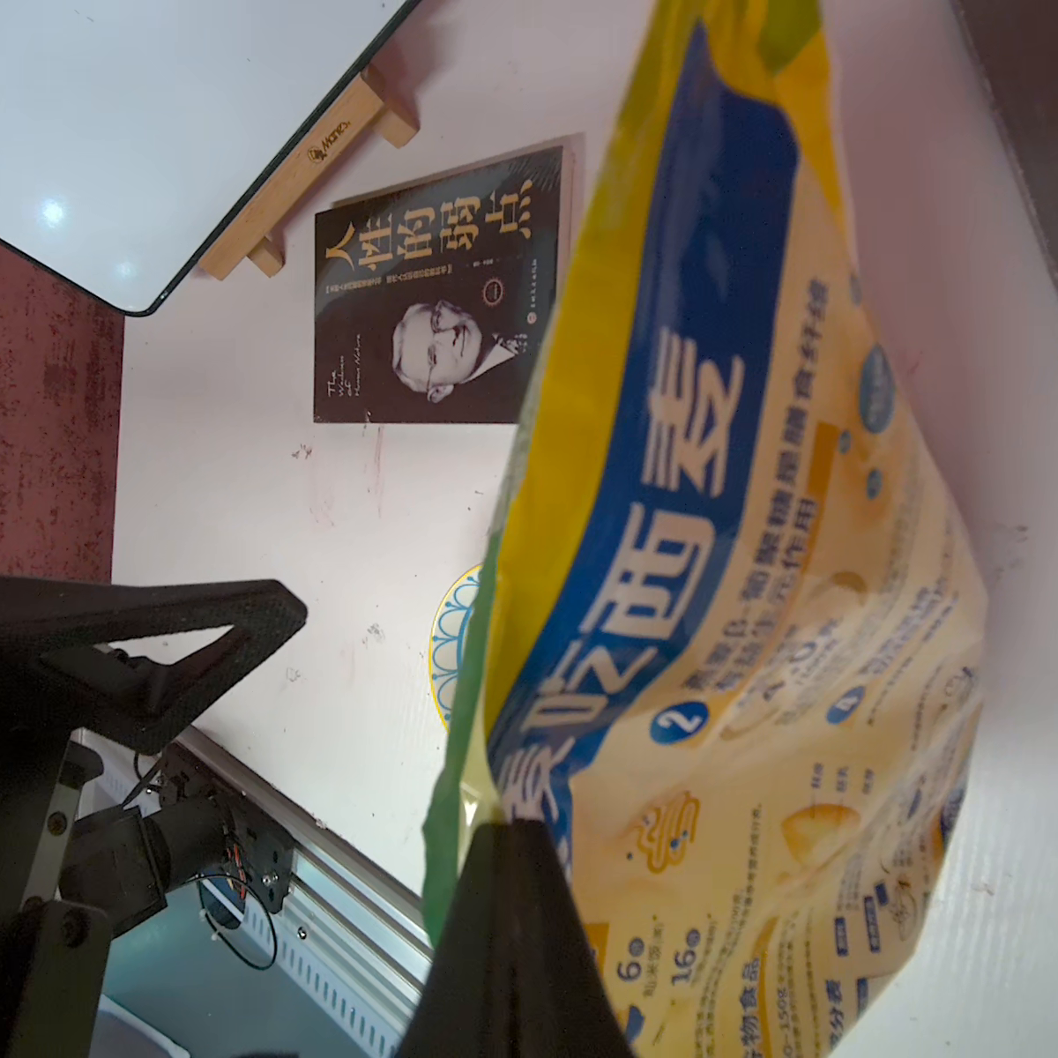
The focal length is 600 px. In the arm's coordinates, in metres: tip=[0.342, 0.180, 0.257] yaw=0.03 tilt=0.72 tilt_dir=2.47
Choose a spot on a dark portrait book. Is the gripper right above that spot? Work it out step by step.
Dark portrait book: pixel (437, 292)
Where the gripper would land: (777, 619)
Offset right in the picture ≈ -0.204 m
Offset up in the picture ≈ 0.180 m
Picture right, in the arm's axes = (cos(yaw), sin(yaw)) = (cos(0.03), sin(0.03)) = (1.000, 0.030)
Picture up, in the arm's axes = (-sin(yaw), cos(yaw)) = (-0.030, 1.000)
Move = offset right × picture right + offset up × picture up = -0.204 × (1.000, 0.030) + 0.180 × (-0.030, 1.000) = (-0.209, 0.174) m
New position = tip + move = (0.342, 0.180) + (-0.209, 0.174) = (0.133, 0.354) m
Distance to move = √((-0.209)² + 0.174²) = 0.272 m
Lined up (within 0.02 m)? 0.272 ≥ 0.02, so no
